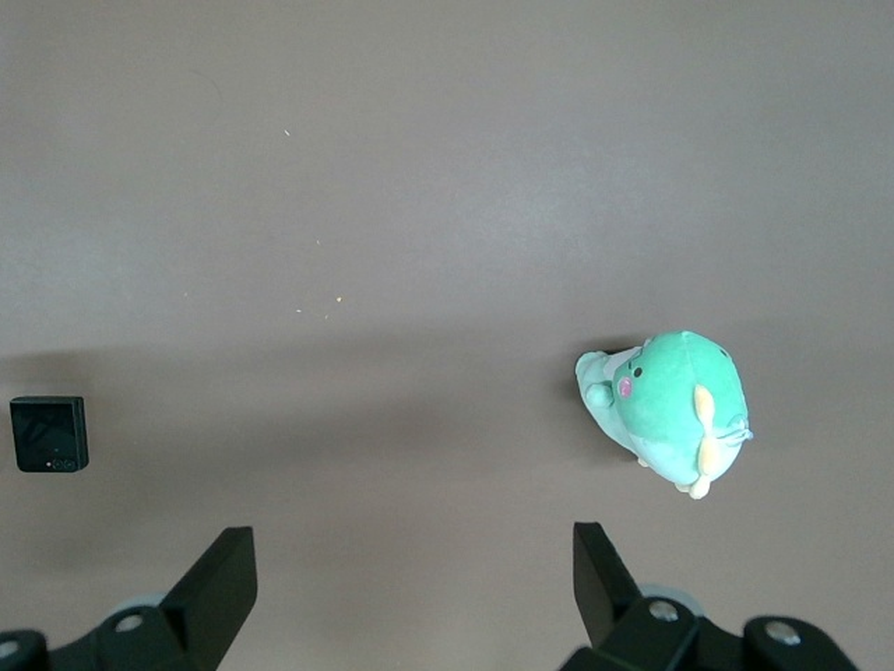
distance left right from fingers to the plush, in centimeters? Roughly is fine.
17 to the right

How far into the scene is the plush, counting from the camera, in centimeters? Roughly is fine. Number only.
40

